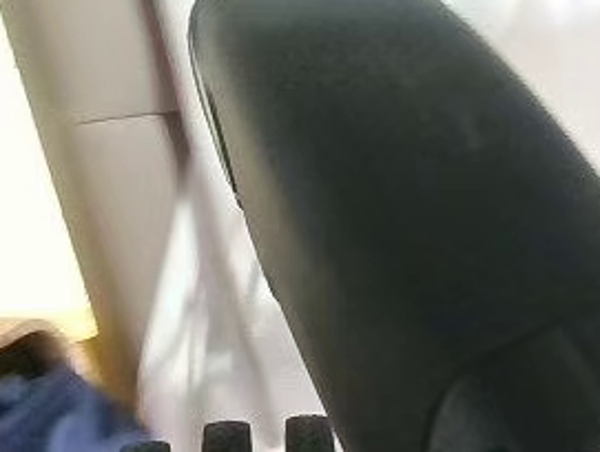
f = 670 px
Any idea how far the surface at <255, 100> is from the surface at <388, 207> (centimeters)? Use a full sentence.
The surface at <255, 100> and the surface at <388, 207> are 2.2 cm apart.
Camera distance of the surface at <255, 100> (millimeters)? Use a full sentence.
The z-distance from the camera to the surface at <255, 100> is 72 mm.
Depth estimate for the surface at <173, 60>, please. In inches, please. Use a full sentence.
The estimated depth of the surface at <173, 60> from the camera is 21.2 in.
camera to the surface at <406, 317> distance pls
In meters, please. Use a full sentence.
The distance between the lens and the surface at <406, 317> is 0.052 m.
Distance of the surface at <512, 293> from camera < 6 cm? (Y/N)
Y
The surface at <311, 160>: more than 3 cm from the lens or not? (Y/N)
Y
